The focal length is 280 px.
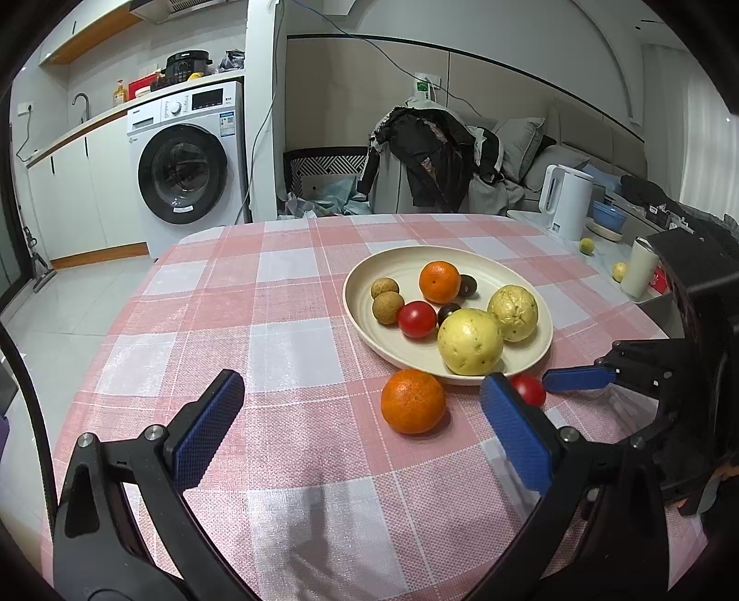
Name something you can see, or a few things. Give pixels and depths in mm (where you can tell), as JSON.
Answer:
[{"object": "washing machine", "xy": [185, 171], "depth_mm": 1196}, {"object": "cup", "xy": [640, 274]}, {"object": "cream plate", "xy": [397, 268], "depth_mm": 320}, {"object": "checked table", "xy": [277, 287], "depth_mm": 302}, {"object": "loose red tomato", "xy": [528, 389], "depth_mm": 162}, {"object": "white kettle", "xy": [566, 201], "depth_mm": 700}]

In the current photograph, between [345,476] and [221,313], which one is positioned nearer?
[345,476]

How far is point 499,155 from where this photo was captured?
3.786 feet

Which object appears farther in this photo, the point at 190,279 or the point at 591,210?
the point at 591,210

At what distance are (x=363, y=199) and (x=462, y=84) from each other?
1120mm

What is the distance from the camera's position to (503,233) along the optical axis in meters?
0.47

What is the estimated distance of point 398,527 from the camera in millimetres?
113

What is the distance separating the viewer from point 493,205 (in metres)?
1.13

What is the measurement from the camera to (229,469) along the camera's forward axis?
135mm

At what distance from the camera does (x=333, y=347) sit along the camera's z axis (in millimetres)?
232

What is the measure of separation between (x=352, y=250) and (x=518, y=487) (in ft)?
1.08

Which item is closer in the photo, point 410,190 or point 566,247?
point 566,247

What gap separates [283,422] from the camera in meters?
0.17

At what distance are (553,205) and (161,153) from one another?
1.65m

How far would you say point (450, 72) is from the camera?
4.756 feet

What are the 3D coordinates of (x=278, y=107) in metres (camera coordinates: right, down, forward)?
(-0.436, -0.934, 1.199)

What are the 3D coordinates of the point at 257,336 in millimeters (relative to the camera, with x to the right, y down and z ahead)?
(-94, 41, 238)

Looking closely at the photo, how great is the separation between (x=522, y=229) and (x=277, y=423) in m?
0.54
